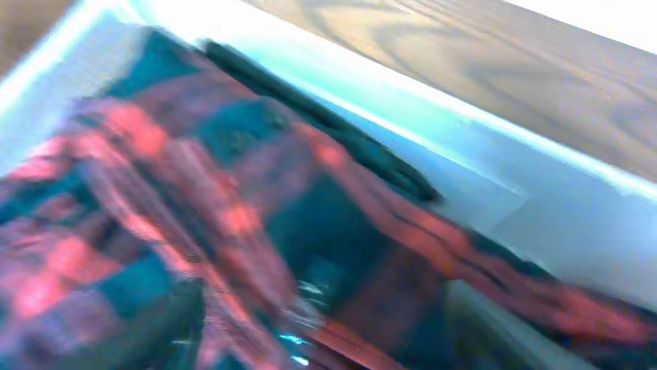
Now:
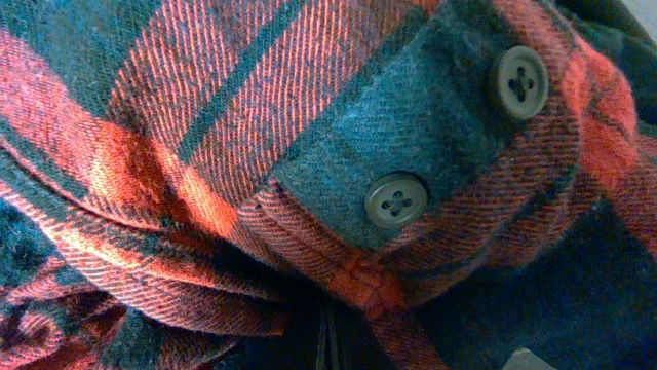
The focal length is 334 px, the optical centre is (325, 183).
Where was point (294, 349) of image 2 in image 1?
on the gripper
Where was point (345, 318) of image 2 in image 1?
on the gripper
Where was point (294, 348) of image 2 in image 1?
on the gripper
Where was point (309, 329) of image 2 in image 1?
on the gripper
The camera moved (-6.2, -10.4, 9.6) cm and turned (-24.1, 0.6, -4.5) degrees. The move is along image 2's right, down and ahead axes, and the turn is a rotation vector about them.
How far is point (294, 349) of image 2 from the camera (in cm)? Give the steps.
Match in image 1: it moves with the camera, so can't triangulate
Depth by eye ≈ 5.8 cm
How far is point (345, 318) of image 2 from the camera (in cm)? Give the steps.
Match in image 1: it moves with the camera, so can't triangulate
Depth by eye ≈ 7.0 cm
